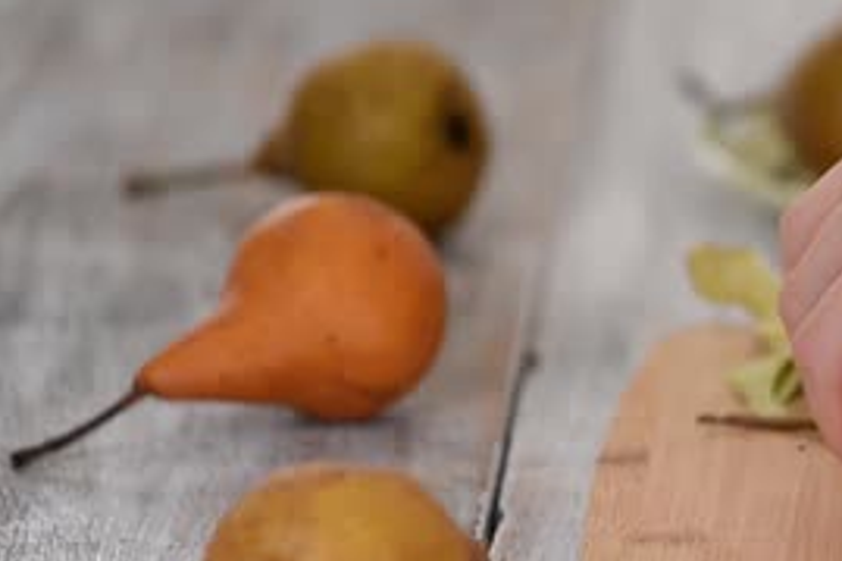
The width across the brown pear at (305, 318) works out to 6.9 cm.
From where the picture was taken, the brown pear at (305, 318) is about 135.0 cm away.
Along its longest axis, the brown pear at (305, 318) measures 14.9 cm.
